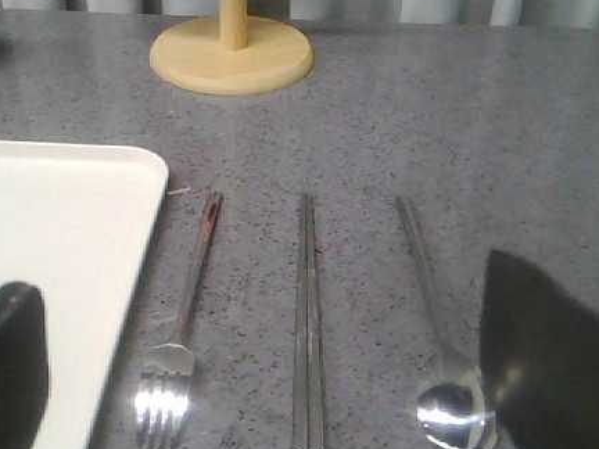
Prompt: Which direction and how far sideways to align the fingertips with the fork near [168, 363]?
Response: Maybe 4.7 cm to the left.

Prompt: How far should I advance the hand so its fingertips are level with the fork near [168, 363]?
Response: Something like 18.0 cm.

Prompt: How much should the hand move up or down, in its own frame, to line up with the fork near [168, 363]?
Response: The up/down offset of the fork near [168, 363] from the tool axis, in the gripper's frame, is 15.2 cm down.

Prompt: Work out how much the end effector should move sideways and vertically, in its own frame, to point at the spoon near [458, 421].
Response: The gripper should go 8.8 cm to the right and 15.9 cm down.

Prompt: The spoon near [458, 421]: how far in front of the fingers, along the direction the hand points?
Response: Looks like 15.0 cm.

